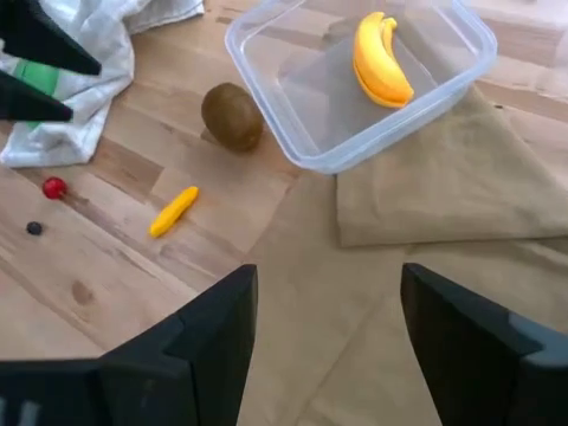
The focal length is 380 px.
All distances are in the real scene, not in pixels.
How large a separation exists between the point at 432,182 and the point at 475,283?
0.09 meters

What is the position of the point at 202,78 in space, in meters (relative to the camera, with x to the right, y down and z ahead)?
(-0.090, -0.150, 0.431)

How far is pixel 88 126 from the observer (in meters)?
0.44

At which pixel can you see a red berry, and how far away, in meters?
[55, 188], 0.433 meters

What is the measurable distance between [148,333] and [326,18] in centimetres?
40.7

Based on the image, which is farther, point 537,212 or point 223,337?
point 537,212

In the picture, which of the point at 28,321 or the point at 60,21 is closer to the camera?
the point at 28,321

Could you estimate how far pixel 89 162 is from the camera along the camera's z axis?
44.6cm

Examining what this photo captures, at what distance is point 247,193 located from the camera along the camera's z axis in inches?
14.69

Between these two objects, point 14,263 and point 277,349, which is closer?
point 277,349

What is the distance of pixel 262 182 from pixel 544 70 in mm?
265

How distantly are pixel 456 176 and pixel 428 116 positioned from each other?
0.06 metres

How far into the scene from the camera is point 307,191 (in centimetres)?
34.9

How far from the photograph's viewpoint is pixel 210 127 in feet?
1.19

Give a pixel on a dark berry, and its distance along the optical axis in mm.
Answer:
[33,226], 434 mm

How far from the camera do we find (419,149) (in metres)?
0.33

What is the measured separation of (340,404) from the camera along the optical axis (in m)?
0.29

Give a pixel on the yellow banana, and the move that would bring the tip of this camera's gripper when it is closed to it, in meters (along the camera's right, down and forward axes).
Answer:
[379,59], offset (0.067, -0.150, 0.218)

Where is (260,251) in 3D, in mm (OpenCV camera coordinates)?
(-20, 34, 340)

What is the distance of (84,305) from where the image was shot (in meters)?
0.39
